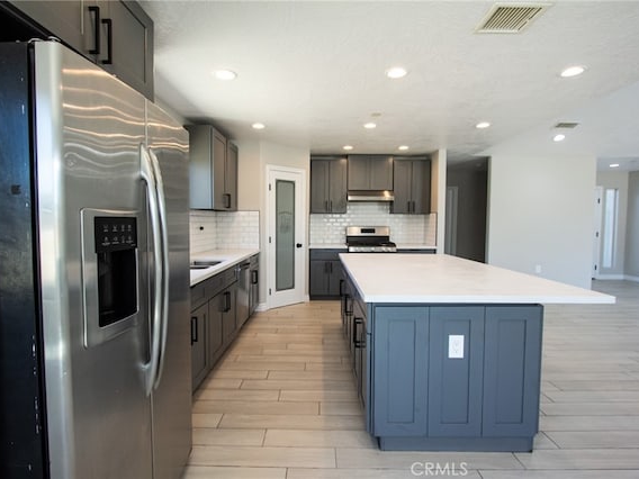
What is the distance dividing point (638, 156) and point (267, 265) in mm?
6690

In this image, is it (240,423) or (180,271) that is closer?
(180,271)

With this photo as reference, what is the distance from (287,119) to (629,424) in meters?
3.67

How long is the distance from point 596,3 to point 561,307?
14.5ft

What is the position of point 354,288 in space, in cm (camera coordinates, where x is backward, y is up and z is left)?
(-243, -35, -25)

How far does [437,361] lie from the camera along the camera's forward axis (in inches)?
71.0

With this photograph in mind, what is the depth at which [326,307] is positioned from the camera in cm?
492

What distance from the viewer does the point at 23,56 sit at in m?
0.81

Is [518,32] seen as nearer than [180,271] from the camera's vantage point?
No

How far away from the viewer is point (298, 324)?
13.5 feet

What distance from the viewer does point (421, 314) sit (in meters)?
1.79

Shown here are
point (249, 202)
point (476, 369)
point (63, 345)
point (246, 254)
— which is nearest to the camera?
point (63, 345)

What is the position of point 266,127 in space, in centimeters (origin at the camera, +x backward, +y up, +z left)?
(-397, 132, 63)

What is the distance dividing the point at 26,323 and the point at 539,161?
715 cm

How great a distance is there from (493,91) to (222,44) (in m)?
2.21

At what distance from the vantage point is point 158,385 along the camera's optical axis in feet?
4.10

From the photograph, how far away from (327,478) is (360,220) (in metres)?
4.53

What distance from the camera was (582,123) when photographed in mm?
4839

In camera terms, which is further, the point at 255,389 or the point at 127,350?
the point at 255,389

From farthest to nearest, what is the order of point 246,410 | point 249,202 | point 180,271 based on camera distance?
point 249,202 → point 246,410 → point 180,271

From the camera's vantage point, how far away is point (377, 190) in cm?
565

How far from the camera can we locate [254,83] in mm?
2693

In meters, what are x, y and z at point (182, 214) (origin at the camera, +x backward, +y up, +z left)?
(-1.51, 0.11, 0.61)
